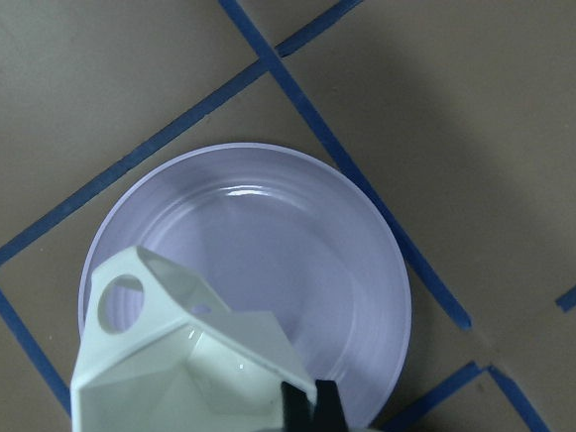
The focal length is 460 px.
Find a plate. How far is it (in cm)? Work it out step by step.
Location: (281, 233)
Endpoints: (109, 213), (409, 318)
Span in pixels = √((409 − 109)² + (318 − 213)²) = 318 px
True span ≈ 19.2 cm
Depth = focal length × true span / span in pixels = 460 × 19.2 / 318 = 27.8 cm
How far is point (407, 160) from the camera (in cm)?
29.8
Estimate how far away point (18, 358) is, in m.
0.303
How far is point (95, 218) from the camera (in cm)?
30.2
